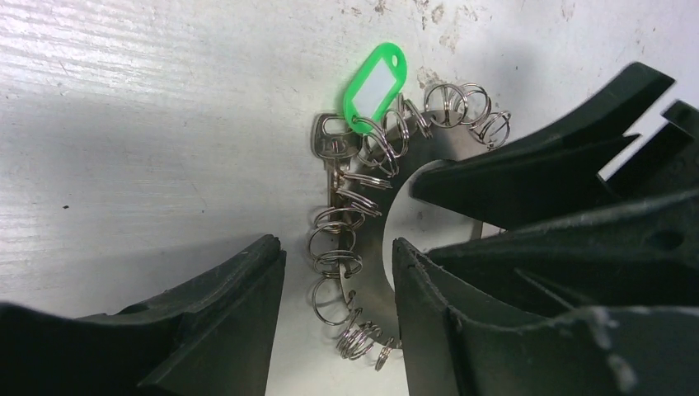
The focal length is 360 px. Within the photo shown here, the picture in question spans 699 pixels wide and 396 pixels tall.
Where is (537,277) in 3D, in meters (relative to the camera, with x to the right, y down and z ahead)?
(0.071, 0.028, 0.134)

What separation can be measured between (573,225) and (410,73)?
0.334ft

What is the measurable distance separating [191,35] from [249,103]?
29 millimetres

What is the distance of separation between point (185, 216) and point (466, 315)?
0.337ft

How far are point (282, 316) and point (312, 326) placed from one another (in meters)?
0.02

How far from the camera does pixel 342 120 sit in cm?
16.0

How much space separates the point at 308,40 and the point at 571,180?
0.471 feet

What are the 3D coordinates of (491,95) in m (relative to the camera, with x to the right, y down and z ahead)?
(0.090, -0.067, 0.222)

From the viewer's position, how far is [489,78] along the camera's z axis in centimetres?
21.7

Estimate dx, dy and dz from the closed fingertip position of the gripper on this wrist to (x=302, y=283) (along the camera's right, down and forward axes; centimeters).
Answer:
(-1.6, 2.1, 1.6)

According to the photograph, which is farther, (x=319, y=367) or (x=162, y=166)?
(x=319, y=367)

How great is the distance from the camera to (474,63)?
206mm

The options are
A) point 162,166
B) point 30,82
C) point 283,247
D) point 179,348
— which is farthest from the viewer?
point 283,247

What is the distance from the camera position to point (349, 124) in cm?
16.0

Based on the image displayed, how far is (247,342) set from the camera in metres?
0.10

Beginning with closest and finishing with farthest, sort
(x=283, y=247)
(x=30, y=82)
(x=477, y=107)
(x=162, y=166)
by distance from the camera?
(x=30, y=82), (x=162, y=166), (x=283, y=247), (x=477, y=107)

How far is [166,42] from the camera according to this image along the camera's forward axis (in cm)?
11.4

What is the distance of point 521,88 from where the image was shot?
0.786 ft

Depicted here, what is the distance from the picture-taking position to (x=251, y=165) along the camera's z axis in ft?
0.46

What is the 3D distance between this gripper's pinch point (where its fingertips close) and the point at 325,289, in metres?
0.04

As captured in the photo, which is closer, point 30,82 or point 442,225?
point 30,82

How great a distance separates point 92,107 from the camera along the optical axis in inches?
4.19

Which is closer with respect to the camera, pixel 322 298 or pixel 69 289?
pixel 69 289

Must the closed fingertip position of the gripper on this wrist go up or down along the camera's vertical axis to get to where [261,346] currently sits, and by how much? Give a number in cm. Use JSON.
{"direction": "down", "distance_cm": 2.8}

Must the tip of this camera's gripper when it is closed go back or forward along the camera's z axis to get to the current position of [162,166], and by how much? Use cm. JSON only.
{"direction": "back", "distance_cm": 2.8}

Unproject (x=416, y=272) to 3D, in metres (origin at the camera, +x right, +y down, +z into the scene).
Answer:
(0.019, 0.020, 0.100)

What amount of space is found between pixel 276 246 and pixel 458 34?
0.497ft
